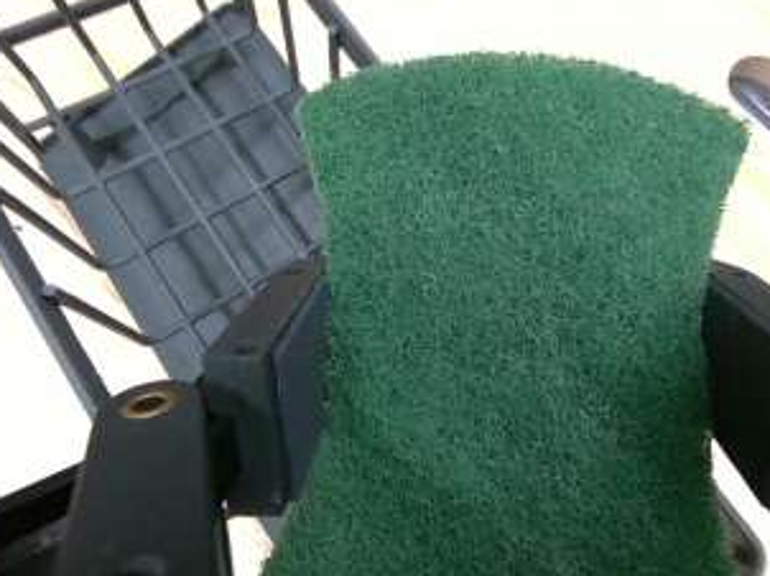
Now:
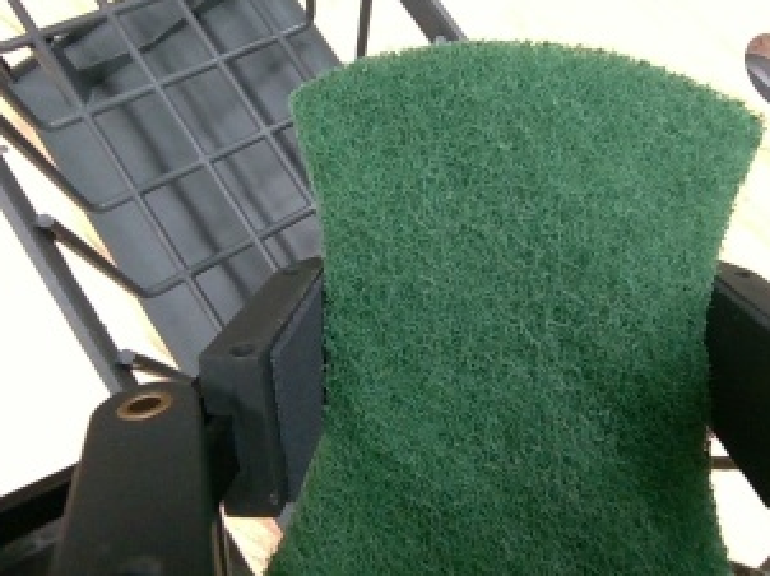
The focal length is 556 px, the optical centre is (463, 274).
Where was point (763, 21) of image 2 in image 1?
[747, 45]
